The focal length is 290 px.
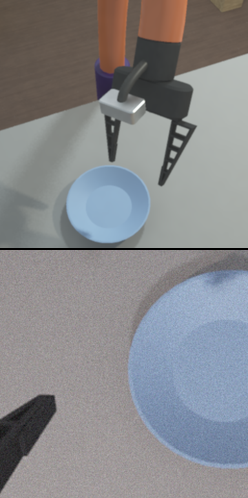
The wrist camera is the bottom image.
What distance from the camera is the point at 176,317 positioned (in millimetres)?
247

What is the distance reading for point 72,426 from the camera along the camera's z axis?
0.278 meters

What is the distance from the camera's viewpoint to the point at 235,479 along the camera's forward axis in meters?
0.226

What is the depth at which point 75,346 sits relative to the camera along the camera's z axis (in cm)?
28.9

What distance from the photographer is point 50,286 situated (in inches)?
12.08

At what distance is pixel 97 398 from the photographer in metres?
0.274

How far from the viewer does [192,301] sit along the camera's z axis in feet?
0.796
